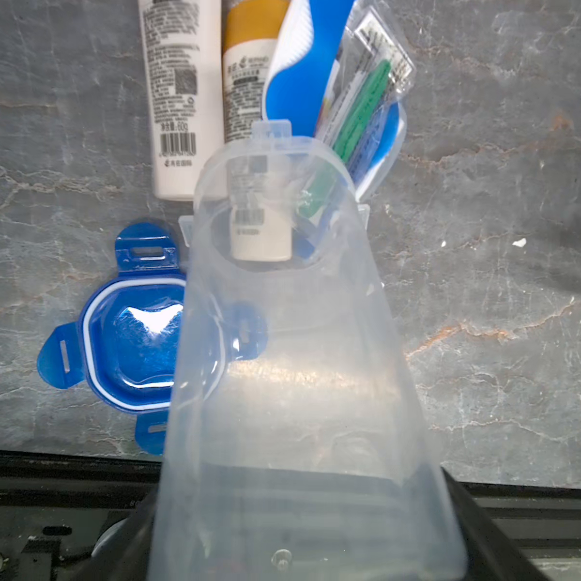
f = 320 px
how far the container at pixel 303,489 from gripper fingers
4.3 cm
